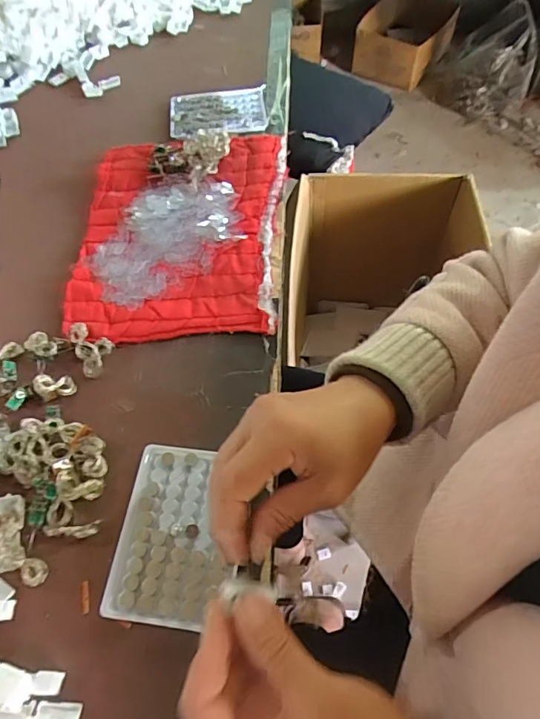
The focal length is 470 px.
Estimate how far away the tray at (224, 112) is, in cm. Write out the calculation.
Edge pixels: (169, 119), (266, 109)
True span ≈ 13.5 cm
Apparent span = √((266 − 169)² + (119 − 109)²) = 98 px
Distance from the camera = focal length × true span ÷ apparent span = 470 × 13.5 ÷ 98 = 64.7 cm
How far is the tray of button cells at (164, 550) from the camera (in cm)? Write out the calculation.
Edge pixels: (201, 450), (153, 625)
True span ≈ 14.3 cm
Apparent span = √((201 − 153)² + (625 − 450)²) = 181 px
Distance from the camera = focal length × true span ÷ apparent span = 470 × 14.3 ÷ 181 = 37.1 cm
